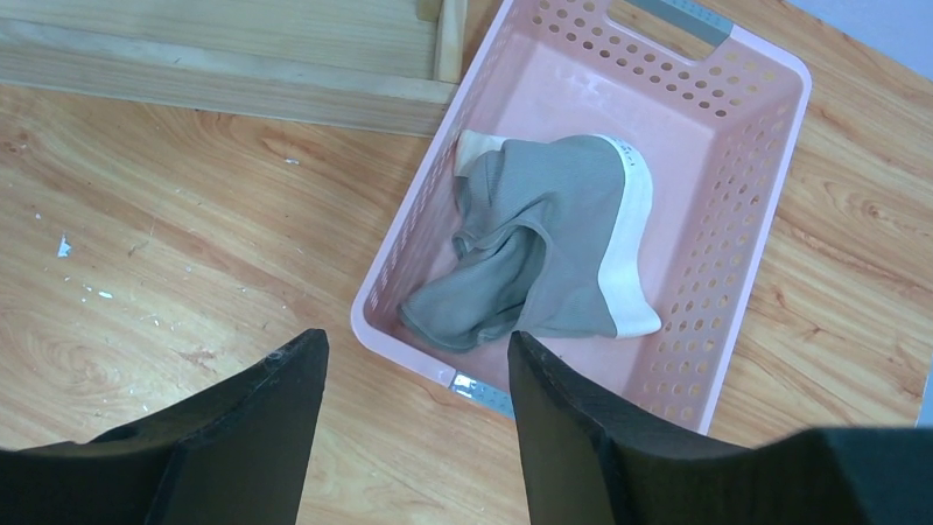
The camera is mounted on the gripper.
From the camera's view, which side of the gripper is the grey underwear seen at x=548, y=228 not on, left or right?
left

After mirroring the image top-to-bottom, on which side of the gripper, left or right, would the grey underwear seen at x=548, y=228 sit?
right

